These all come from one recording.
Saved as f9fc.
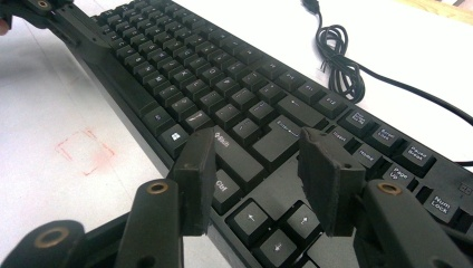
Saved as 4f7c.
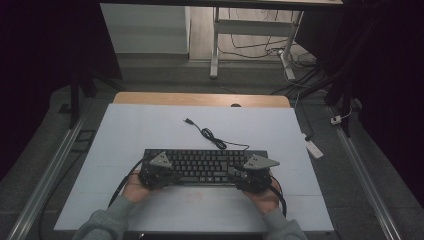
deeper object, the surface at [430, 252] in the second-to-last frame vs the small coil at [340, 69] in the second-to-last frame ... the small coil at [340, 69] in the second-to-last frame
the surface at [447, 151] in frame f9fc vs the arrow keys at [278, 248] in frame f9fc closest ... the arrow keys at [278, 248] in frame f9fc
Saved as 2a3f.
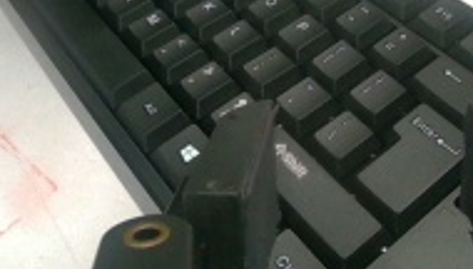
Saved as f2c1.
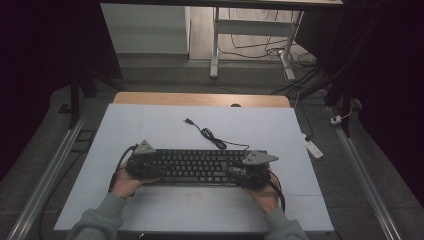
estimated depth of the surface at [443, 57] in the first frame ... 0.241 m
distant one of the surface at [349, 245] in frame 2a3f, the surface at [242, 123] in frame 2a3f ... the surface at [349, 245] in frame 2a3f
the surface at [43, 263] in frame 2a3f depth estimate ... 0.177 m
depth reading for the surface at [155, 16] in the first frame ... 0.267 m
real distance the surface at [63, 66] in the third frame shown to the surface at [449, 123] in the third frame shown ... 0.139 m
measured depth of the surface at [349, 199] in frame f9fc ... 0.072 m
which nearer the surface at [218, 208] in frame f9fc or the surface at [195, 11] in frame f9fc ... the surface at [218, 208] in frame f9fc
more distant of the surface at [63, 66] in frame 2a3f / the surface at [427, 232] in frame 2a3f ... the surface at [63, 66] in frame 2a3f
